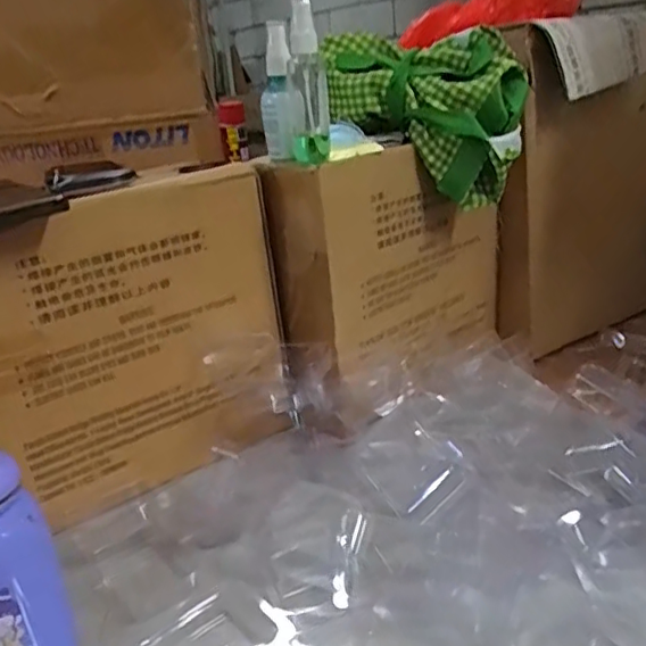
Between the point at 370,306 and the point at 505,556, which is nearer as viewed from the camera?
the point at 505,556

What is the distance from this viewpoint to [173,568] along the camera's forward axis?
52.5cm

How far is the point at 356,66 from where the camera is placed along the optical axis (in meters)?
0.70

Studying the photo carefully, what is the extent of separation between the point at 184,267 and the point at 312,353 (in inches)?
5.54

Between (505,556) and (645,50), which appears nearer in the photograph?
(505,556)

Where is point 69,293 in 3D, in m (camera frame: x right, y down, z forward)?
(-0.204, -0.023, 0.535)

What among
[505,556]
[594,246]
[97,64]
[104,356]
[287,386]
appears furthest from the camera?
[594,246]

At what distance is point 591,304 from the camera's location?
0.89 meters

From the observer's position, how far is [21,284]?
514 millimetres

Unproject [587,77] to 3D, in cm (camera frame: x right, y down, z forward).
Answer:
(28.7, -26.6, 71.8)

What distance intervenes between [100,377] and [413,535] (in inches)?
11.54

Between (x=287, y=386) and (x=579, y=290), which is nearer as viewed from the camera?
(x=287, y=386)

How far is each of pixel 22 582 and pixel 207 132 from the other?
563 millimetres

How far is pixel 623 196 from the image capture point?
2.867ft

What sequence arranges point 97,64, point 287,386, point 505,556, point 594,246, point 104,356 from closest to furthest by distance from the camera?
1. point 505,556
2. point 104,356
3. point 287,386
4. point 97,64
5. point 594,246

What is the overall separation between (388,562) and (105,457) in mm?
270

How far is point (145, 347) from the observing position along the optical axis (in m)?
0.59

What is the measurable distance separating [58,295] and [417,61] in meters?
0.41

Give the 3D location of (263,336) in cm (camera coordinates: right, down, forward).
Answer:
(-5.9, 1.3, 65.3)

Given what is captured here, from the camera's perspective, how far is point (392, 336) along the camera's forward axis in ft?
2.28

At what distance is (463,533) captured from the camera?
1.629ft

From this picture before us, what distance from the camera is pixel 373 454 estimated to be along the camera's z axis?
2.113ft

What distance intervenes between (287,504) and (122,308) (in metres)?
0.22
